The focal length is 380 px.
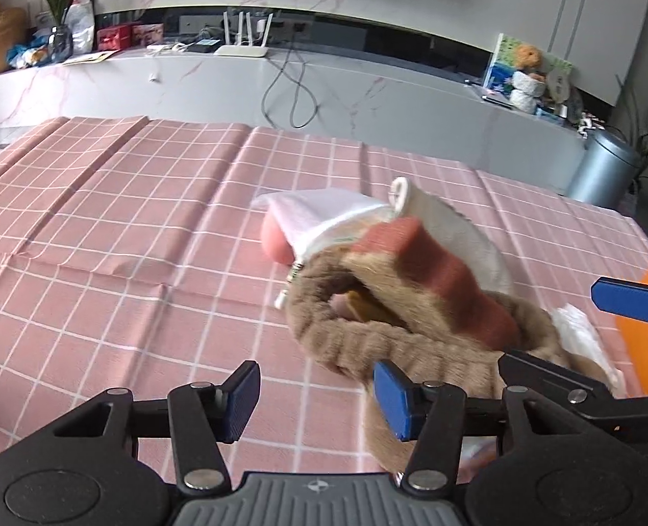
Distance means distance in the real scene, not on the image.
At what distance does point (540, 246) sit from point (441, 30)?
1.34 m

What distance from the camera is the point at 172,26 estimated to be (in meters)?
1.38

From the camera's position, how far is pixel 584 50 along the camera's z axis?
1248 millimetres

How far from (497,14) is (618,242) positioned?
130.1 cm

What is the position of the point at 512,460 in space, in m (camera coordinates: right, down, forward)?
(0.037, 0.038, 0.060)

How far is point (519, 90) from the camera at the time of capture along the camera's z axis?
4.431 ft

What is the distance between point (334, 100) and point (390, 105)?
212 mm

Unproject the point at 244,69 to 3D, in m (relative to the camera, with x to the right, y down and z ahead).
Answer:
(-0.294, -0.731, 1.280)

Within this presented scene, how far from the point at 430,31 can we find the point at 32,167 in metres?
1.52

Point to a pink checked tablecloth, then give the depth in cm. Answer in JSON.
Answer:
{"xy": [111, 224], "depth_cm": 34.4}

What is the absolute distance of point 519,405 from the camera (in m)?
0.08

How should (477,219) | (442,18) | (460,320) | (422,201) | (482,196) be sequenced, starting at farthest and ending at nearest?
1. (442,18)
2. (482,196)
3. (477,219)
4. (422,201)
5. (460,320)

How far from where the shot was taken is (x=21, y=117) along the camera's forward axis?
4.463 ft

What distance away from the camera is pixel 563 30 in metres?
1.22

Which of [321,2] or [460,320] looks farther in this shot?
[321,2]

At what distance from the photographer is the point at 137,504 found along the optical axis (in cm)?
4.8

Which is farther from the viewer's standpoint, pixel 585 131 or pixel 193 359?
pixel 585 131

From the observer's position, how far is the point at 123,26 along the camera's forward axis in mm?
1311
